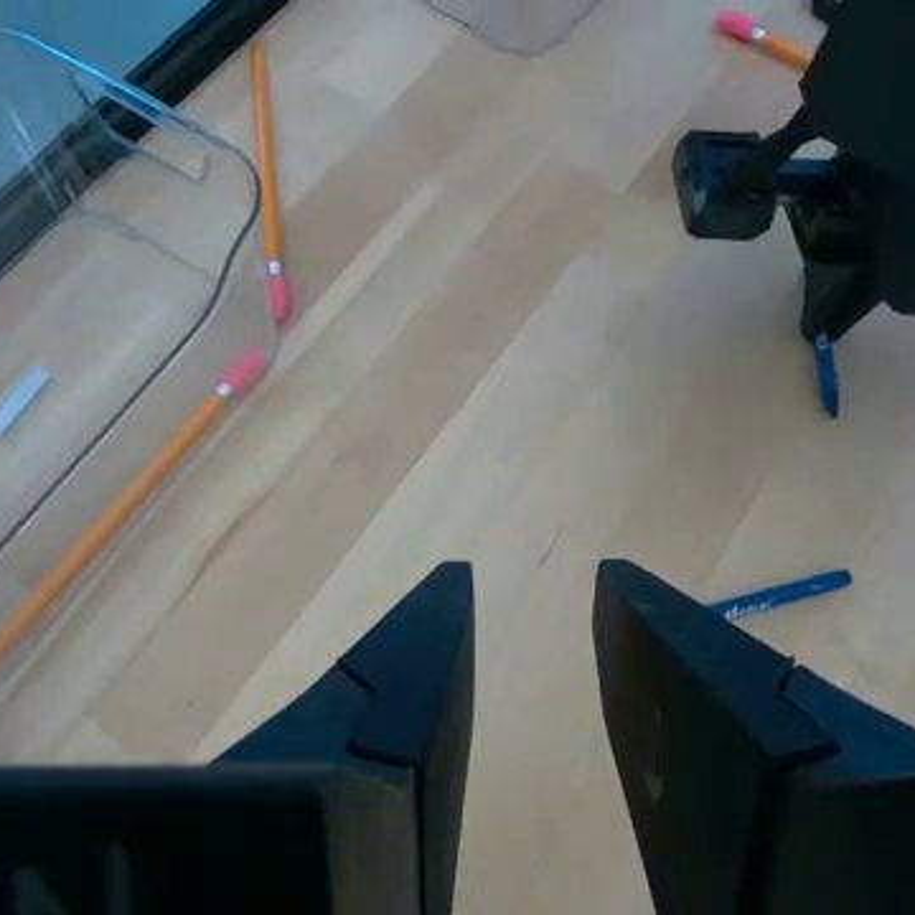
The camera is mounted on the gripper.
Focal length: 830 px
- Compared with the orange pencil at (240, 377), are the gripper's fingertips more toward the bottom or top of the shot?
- Bottom.
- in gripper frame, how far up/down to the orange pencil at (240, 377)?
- 42mm down.
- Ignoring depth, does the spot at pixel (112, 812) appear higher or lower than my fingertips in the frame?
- Lower.
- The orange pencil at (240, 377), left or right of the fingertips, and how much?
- 117mm to the left.
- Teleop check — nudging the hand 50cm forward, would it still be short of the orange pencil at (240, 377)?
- No
